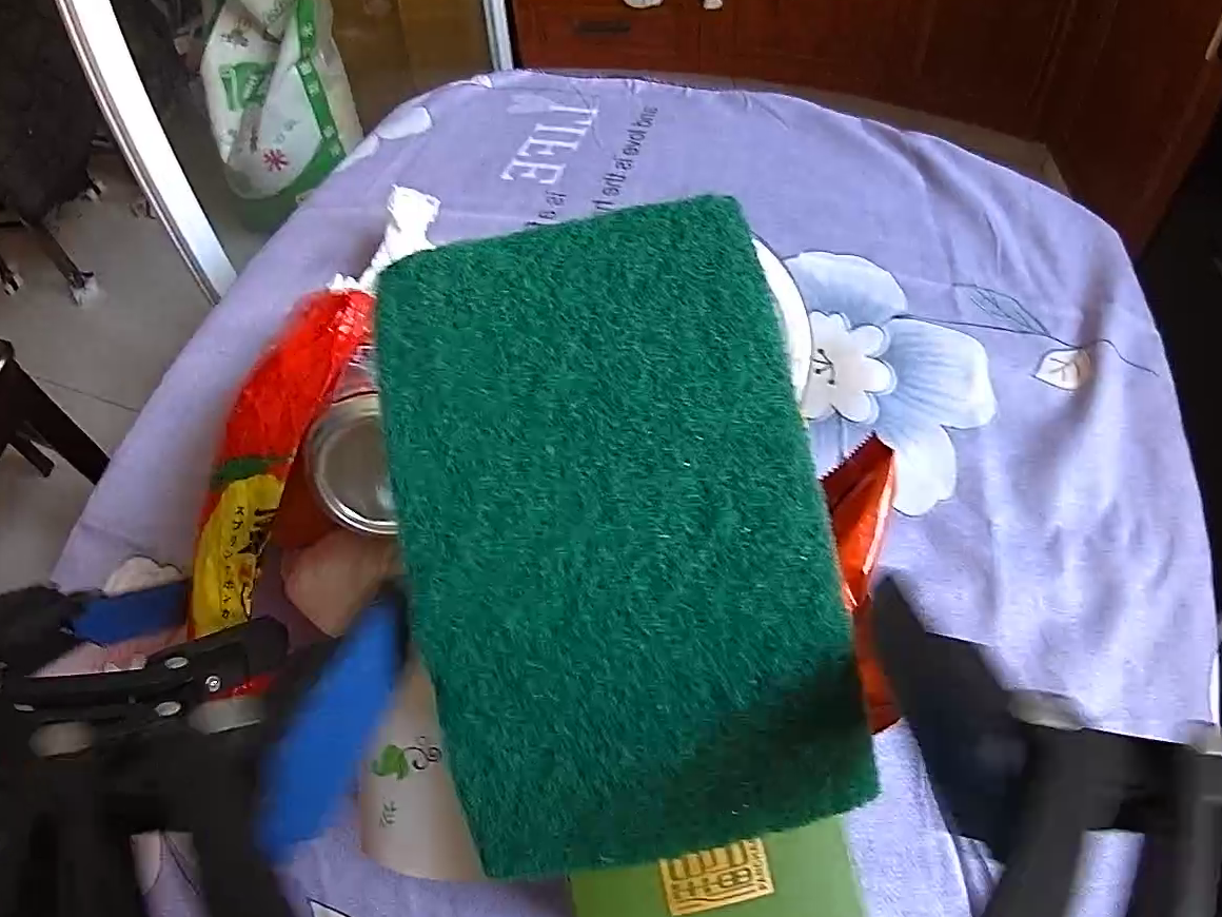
the green sponge at (633, 632) - width (metres): 0.07
the green sponge at (633, 632) depth estimate (metres): 0.10
